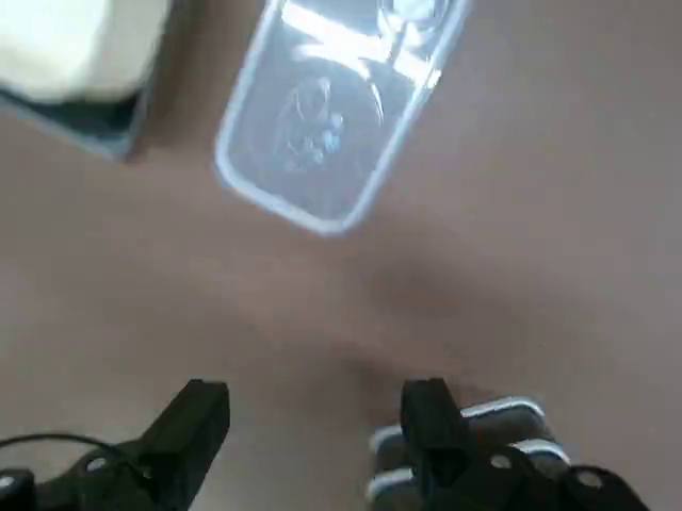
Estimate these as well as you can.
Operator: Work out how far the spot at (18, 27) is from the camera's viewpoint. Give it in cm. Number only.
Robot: 18.7
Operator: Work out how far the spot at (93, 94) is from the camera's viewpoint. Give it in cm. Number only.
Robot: 21.2
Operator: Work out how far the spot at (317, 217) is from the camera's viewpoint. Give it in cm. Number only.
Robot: 28.9
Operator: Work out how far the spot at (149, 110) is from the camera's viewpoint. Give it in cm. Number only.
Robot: 28.6
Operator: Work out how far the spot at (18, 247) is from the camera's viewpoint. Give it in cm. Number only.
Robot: 32.7
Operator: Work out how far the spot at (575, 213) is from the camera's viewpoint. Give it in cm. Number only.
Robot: 26.7
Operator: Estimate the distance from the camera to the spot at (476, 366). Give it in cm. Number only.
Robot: 30.2
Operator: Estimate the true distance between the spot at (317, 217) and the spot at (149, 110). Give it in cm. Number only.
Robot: 13.9
